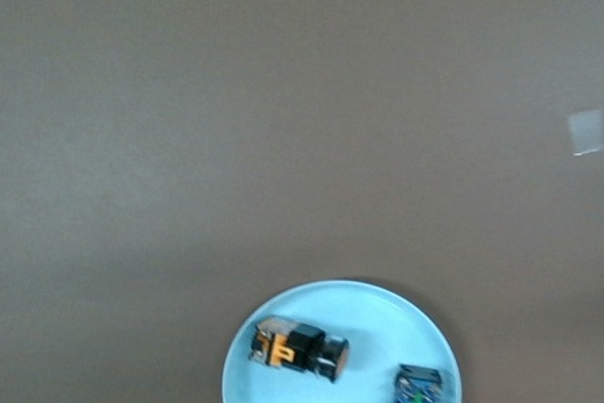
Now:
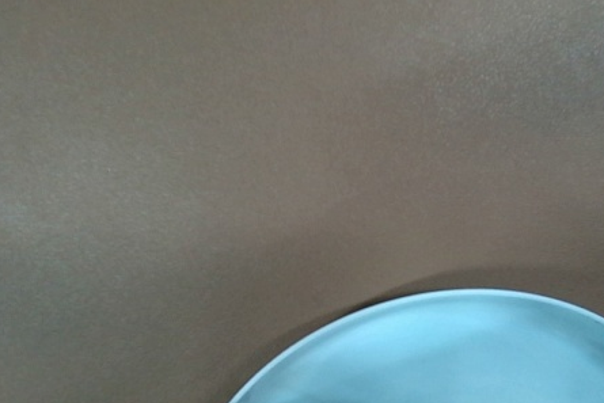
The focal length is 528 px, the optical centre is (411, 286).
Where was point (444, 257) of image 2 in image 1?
[363, 269]
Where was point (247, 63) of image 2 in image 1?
[302, 179]
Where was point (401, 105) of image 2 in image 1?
[357, 206]
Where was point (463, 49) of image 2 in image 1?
[385, 190]
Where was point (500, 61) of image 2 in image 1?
[399, 198]
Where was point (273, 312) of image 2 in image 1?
[289, 275]
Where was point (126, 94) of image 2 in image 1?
[254, 180]
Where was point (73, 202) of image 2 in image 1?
[224, 215]
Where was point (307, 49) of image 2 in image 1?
[325, 178]
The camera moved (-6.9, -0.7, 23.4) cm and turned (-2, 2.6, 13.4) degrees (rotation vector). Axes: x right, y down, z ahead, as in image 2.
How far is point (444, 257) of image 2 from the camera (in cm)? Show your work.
Same point in image 1: (363, 269)
Lens distortion: small
Corrected for the turn = (363, 269) rotated by (2, -2.6, -13.4) degrees = (334, 265)
Shift in x = 334 − 444 = -110 px
Pixels from centre = 334 − 411 = -77 px
Depth = (focal length × move right − pixels from centre × move ahead) ÷ shift = (528 × (-6.9) − (-77) × 23.4) ÷ (-110) = (-3643.2 − (-1801.8)) ÷ (-110) = -1841.4 ÷ (-110) = 16.7 cm
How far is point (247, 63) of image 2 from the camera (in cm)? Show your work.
Same point in image 1: (302, 179)
Lens distortion: small
Corrected for the turn = (302, 179) rotated by (2, -2.6, -13.4) degrees = (252, 190)
Shift in y = 190 − 63 = 127 px
Pixels from centre = 190 − 286 = -96 px
Depth = (focal length × move down − pixels from centre × move ahead) ÷ shift = (528 × (-0.7) − (-96) × 23.4) ÷ 127 = (-369.6 − (-2246.4)) ÷ 127 = 1876.8 ÷ 127 = 14.8 cm
